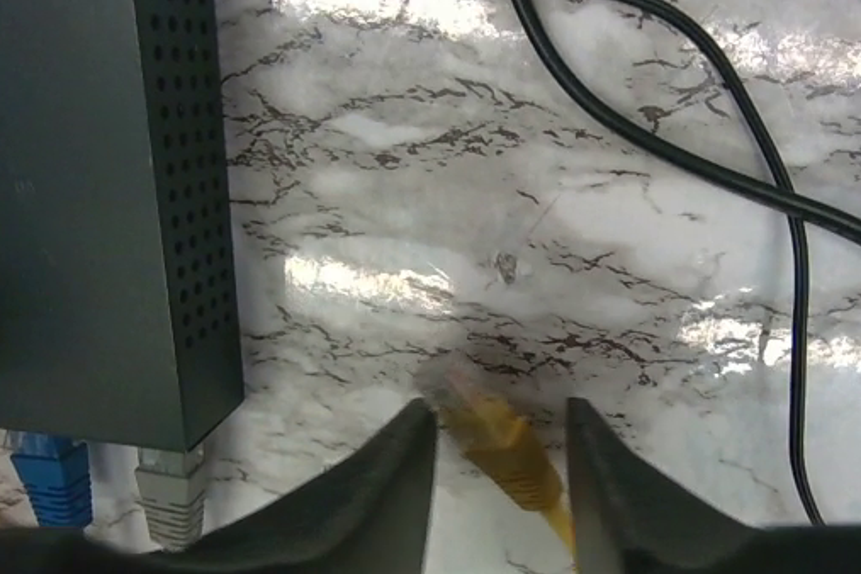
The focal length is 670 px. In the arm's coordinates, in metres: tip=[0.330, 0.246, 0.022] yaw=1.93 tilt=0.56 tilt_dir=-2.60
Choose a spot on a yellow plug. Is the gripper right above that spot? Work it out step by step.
Yellow plug: pixel (496, 440)
Spot straight below the gripper: (498, 414)
Error right in the image ≈ -0.001 m
Error up in the image ≈ -0.005 m
Image right, in the arm's axes = (cos(yaw), sin(yaw)) = (cos(1.93), sin(1.93)) = (-0.352, 0.936)
Image up, in the arm's axes = (-sin(yaw), cos(yaw)) = (-0.936, -0.352)
Move = error right × image right + error up × image up = -0.001 × (-0.352, 0.936) + (-0.005) × (-0.936, -0.352) = (0.005, 0.001) m
New position = tip + move = (0.330, 0.246) + (0.005, 0.001) = (0.335, 0.247) m
Distance to move = √(0.005² + 0.001²) = 0.005 m
Lined up (within 0.02 m)? 0.005 < 0.02, so yes
